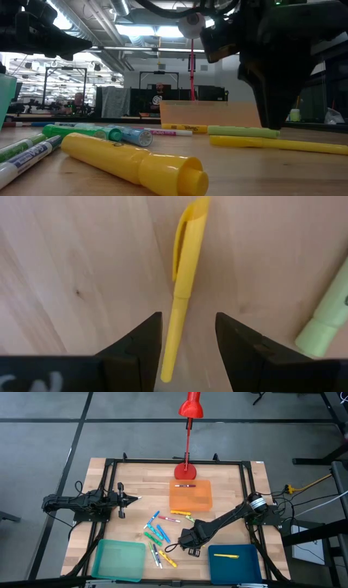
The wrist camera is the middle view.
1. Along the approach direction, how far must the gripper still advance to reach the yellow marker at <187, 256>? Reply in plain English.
The forward offset of the yellow marker at <187, 256> from the gripper's fingertips along the tool axis is 1.8 cm.
